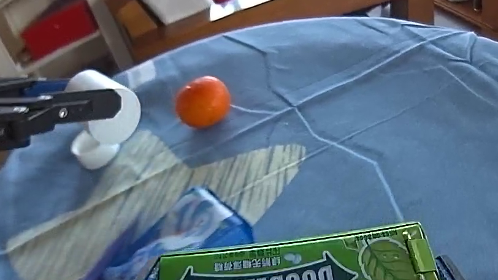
1. The blue wrapper doesn't move. Which direction in the frame, up or down, does the orange @ (203,102) have to travel to reach it?
A) down
B) up
A) down
2. Is the orange @ (203,102) too big across to fit between gripper fingers set to 20 mm?
A) Yes
B) No
A) Yes
